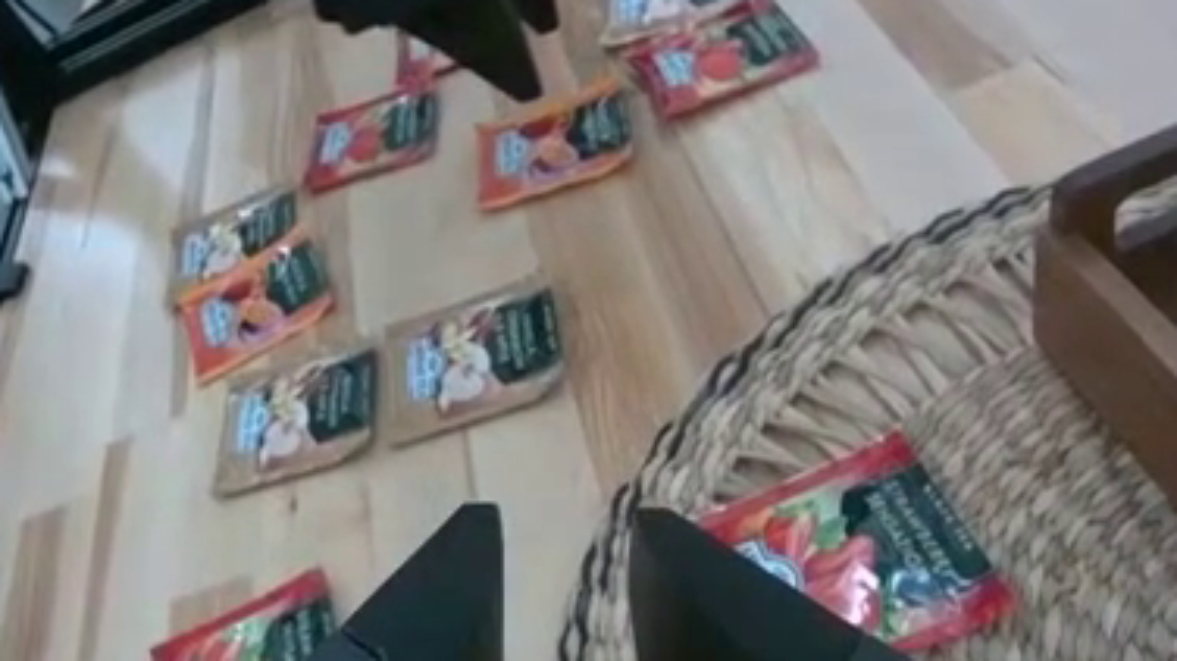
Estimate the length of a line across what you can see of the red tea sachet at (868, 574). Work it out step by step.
True span ≈ 6.3 cm
Endpoints: (799, 476), (920, 647)
Apparent span = √((920 − 799)² + (647 − 476)²) = 209 px
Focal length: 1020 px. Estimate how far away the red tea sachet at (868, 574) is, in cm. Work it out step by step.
Distance = focal length × true span / apparent span = 1020 × 6.3 / 209 = 30.7 cm
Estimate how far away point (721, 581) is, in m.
0.085
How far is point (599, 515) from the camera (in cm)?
34.8
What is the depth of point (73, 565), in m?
0.437
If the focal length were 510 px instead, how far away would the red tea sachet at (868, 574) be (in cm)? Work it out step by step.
Distance = focal length × true span / apparent span = 510 × 6.3 / 209 = 15.4 cm
